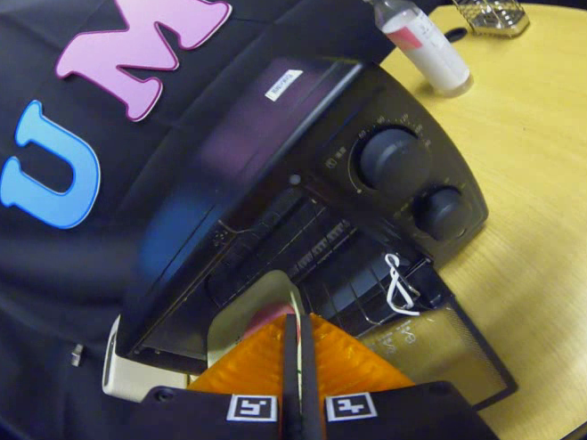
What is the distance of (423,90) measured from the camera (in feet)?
1.246

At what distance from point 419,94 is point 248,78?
0.369 m

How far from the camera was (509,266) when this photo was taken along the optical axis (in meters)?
0.184

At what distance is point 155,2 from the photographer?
0.409m

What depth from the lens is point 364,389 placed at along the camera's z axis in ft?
0.254

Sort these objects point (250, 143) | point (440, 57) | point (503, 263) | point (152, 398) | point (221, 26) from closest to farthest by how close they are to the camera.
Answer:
point (152, 398) → point (250, 143) → point (503, 263) → point (440, 57) → point (221, 26)

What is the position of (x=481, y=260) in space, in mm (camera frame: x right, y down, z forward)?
(159, 42, 210)

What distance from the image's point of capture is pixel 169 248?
0.612 ft

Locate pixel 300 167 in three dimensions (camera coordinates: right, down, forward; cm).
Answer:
(0.3, -2.7, 12.9)

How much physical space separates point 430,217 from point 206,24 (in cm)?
63.4

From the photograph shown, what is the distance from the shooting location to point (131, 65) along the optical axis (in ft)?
1.578

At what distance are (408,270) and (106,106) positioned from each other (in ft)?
2.237

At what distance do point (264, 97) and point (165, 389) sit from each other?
0.196 meters

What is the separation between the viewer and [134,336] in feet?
0.642

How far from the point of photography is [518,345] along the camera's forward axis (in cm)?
14.4

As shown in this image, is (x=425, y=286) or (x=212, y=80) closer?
(x=425, y=286)

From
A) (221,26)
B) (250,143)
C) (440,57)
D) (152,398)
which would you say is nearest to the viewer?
(152,398)

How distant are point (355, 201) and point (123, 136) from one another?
0.622 m

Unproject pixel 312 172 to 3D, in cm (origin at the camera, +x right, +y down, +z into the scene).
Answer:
(0.9, -2.5, 13.1)

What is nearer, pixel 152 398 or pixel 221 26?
pixel 152 398

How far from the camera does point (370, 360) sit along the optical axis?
0.316ft

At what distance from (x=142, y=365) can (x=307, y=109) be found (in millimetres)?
541
